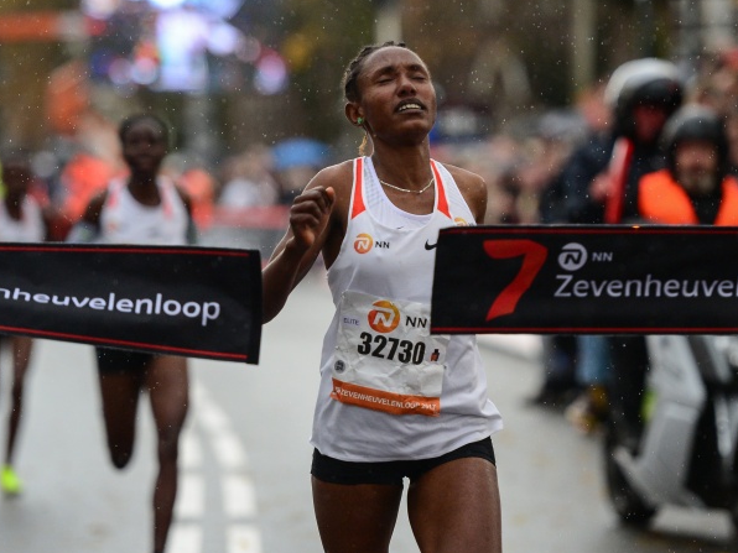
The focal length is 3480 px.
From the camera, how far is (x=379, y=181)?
926 centimetres

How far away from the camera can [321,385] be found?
30.4 ft

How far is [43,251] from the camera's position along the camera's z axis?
1032 centimetres

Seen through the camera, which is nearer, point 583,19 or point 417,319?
point 417,319

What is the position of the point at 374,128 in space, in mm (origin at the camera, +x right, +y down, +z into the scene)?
(15, -396, 9292)

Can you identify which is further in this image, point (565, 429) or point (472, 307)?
point (565, 429)

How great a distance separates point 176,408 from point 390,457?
232 inches

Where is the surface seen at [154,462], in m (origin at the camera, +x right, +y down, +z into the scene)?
(-1.39, 1.21, 22.63)

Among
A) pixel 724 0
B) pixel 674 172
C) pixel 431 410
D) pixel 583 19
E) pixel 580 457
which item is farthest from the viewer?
pixel 583 19

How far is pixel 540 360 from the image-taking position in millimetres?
29760

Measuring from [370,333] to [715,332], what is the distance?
1.53m

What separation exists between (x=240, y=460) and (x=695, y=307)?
1255cm

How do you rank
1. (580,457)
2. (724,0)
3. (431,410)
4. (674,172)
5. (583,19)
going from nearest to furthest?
(431,410) < (674,172) < (580,457) < (724,0) < (583,19)

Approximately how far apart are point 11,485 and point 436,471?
11.4 metres

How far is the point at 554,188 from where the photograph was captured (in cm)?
2722

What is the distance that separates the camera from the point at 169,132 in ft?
52.9

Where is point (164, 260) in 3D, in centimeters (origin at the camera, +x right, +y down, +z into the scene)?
(-59, -5, 999)

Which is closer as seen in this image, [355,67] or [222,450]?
[355,67]

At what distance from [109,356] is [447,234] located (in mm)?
6110

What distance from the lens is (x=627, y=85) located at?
18736 millimetres

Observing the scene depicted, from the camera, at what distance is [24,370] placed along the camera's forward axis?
20.0 m

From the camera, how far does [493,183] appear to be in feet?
136

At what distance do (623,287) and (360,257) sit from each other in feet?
4.43
